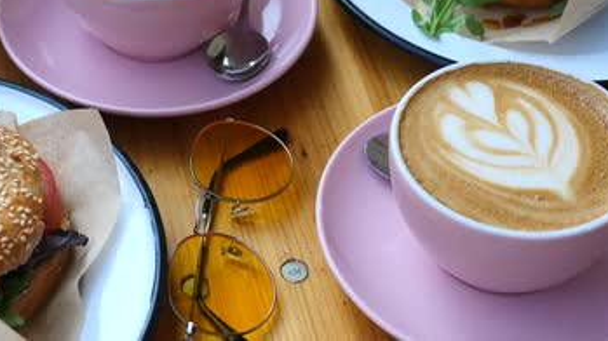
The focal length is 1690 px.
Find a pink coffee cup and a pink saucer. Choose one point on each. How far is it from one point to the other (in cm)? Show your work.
Pink coffee cup: at (162, 7), depth ≈ 79.1 cm
Pink saucer: at (129, 77), depth ≈ 82.9 cm
Difference in the image plane ≈ 3.7 cm
Depth difference = 82.9 − 79.1 = 3.8 cm
Distance = √(difference in the image plane² + depth difference²) = √(3.7² + 3.8²) = 5.3 cm
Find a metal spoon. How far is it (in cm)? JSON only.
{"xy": [243, 33], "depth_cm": 83.0}
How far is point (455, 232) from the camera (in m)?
0.68
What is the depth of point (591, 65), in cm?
81.1
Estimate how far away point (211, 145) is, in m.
0.80
